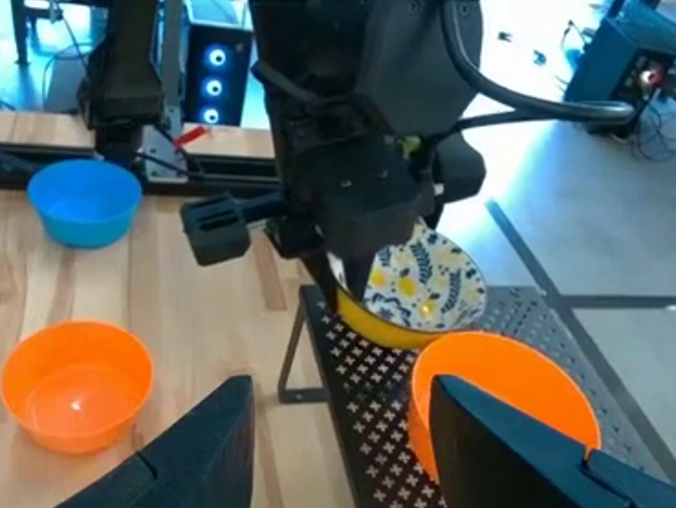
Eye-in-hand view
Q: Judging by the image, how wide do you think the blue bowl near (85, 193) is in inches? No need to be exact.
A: 4 inches
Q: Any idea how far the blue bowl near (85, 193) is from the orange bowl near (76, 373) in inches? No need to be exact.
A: 10 inches
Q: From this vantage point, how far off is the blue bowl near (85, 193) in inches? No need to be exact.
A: 27 inches
